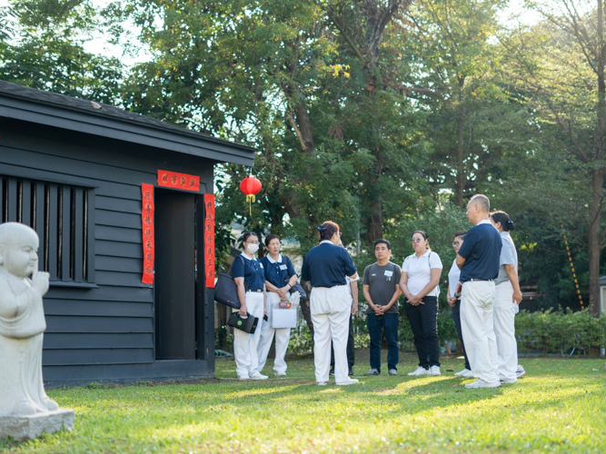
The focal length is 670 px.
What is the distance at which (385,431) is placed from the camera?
14.1 feet

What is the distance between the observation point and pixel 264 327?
9.71 m

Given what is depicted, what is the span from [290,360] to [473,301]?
10.4 meters

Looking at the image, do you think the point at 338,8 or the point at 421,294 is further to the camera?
the point at 338,8

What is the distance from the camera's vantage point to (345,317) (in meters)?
7.58

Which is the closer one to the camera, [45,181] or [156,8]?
[45,181]

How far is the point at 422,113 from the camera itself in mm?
17177

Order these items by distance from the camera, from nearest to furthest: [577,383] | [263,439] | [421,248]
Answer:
[263,439], [577,383], [421,248]

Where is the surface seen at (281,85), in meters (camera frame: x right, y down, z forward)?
(-0.49, -3.19, 15.25)

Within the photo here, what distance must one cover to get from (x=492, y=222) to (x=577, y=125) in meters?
10.8

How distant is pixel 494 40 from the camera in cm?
1915

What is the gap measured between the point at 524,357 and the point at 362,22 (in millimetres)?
9584

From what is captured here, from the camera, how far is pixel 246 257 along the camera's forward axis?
30.8ft

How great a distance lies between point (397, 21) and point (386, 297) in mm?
11220

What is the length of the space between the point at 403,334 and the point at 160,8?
9.87 metres

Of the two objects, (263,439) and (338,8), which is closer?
(263,439)

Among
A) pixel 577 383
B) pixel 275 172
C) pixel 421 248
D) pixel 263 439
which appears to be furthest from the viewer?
pixel 275 172

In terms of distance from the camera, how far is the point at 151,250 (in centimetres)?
912

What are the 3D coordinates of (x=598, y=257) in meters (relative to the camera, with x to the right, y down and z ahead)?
(7.49, 0.77, 17.10)

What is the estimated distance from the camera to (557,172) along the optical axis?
20256 millimetres

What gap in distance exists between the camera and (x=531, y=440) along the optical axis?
13.4ft

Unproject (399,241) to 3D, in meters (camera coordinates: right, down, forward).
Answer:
(2.34, 0.34, 16.38)

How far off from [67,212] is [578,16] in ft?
44.7
